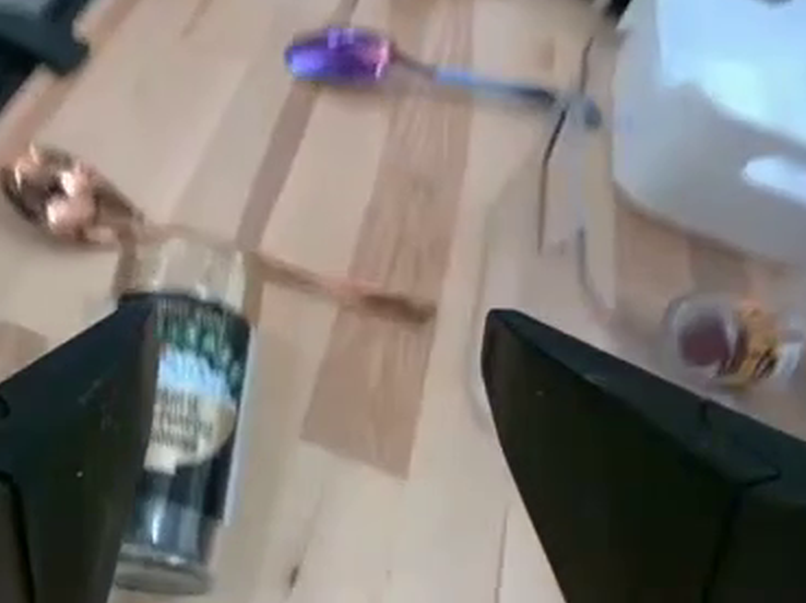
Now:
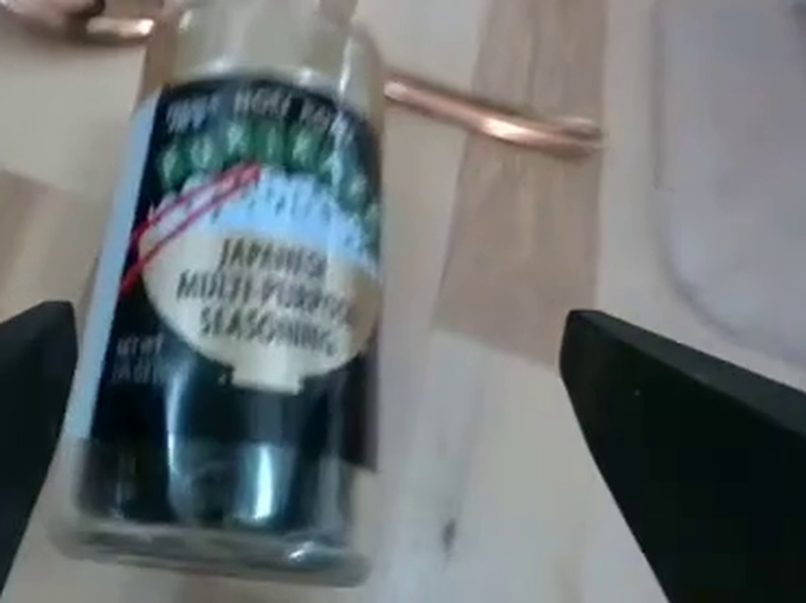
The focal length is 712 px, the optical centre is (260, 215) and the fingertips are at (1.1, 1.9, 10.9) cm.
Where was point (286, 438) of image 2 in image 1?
[171, 498]
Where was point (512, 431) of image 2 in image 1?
[345, 510]
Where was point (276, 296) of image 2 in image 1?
[166, 419]
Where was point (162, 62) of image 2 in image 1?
[127, 270]
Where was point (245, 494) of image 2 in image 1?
[147, 525]
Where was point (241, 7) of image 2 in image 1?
[167, 248]
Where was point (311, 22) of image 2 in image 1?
[208, 258]
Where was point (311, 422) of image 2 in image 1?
[183, 490]
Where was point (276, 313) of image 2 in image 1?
[164, 429]
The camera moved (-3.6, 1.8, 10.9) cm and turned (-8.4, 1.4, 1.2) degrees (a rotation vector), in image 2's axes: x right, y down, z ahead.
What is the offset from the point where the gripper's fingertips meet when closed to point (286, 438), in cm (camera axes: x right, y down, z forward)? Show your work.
Match in image 1: (171, 498)
Lens distortion: small
Without the rotation = (171, 498) rotated by (8.4, -1.4, -1.2) degrees = (162, 386)
Parallax in x = 162 - 286 = -124 px
Pixels from centre = 162 - 260 = -98 px
Depth = (focal length * move right - pixels from centre * move ahead) / parallax = (712 * (-3.6) - (-98) * 10.9) / (-124) = (-2563.2 - (-1068.2)) / (-124) = -1495 / (-124) = 12.1 cm
Right of the camera = (x - centre x) * depth / focal length = (286 - 260) * 12.1 / 712 = 0.4 cm
Down from the camera = (y - centre y) * depth / focal length = (438 - 215) * 12.1 / 712 = 3.8 cm
From the fingertips = (right, down, depth) - fingertips = (0.4, 3.8, 12.1) - (1.1, 1.9, 10.9) = (-0.7, 1.9, 1.2) cm
If I closed now, would that point be between the fingertips? no
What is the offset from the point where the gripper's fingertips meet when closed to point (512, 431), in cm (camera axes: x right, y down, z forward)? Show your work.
Match in image 1: (345, 510)
Lens distortion: small
Without the rotation = (345, 510) rotated by (8.4, -1.4, -1.2) degrees = (329, 392)
Parallax in x = 329 - 512 = -183 px
Pixels from centre = 329 - 260 = 69 px
Depth = (focal length * move right - pixels from centre * move ahead) / parallax = (712 * (-3.6) - 69 * 10.9) / (-183) = (-2563.2 - 752.1) / (-183) = -3315.3 / (-183) = 18.1 cm
Right of the camera = (x - centre x) * depth / focal length = (512 - 260) * 18.1 / 712 = 6.4 cm
Down from the camera = (y - centre y) * depth / focal length = (431 - 215) * 18.1 / 712 = 5.5 cm
From the fingertips = (right, down, depth) - fingertips = (6.4, 5.5, 18.1) - (1.1, 1.9, 10.9) = (5.3, 3.6, 7.2) cm
If I closed now, would that point be between the fingertips? no
